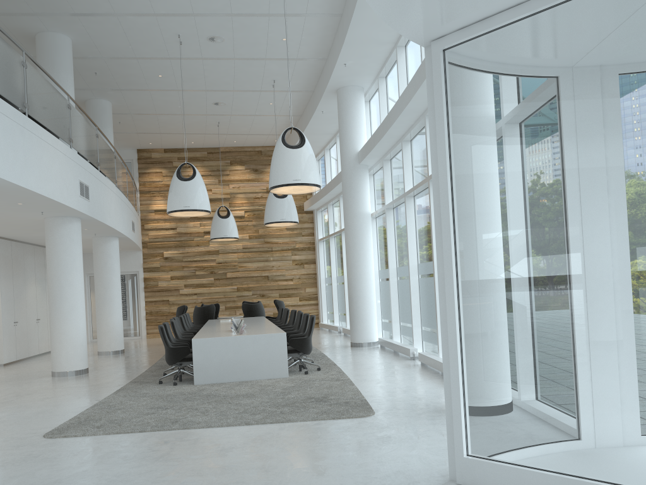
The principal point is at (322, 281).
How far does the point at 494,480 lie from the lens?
3.71m

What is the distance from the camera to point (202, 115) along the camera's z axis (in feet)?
54.2

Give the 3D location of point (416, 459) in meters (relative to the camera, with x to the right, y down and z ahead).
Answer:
(0.76, 1.44, 4.54)

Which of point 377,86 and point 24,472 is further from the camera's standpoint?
point 377,86

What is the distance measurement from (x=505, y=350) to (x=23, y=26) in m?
11.1

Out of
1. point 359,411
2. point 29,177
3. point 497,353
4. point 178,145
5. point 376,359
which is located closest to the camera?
point 497,353

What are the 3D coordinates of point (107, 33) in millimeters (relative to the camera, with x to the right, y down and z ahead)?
(-4275, -4906, 11100)

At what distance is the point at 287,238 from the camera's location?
20368mm

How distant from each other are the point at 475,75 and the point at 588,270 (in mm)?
1502

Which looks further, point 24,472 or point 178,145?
point 178,145

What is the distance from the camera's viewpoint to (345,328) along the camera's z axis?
54.7 ft

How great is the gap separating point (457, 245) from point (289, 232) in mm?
16717

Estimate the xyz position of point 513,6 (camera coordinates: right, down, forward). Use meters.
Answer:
(1.20, -1.73, 3.52)

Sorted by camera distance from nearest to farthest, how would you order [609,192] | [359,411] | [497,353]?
[609,192]
[497,353]
[359,411]

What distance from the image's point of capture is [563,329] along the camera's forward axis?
3.39 m

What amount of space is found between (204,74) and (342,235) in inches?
244

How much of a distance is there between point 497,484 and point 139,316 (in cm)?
1785

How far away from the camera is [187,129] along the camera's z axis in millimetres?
17812

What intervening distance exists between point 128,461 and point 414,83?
6.61 meters

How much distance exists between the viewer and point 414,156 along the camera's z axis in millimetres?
10761

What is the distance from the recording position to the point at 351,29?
10317 mm

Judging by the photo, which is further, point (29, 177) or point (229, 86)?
point (229, 86)

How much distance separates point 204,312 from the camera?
15752mm
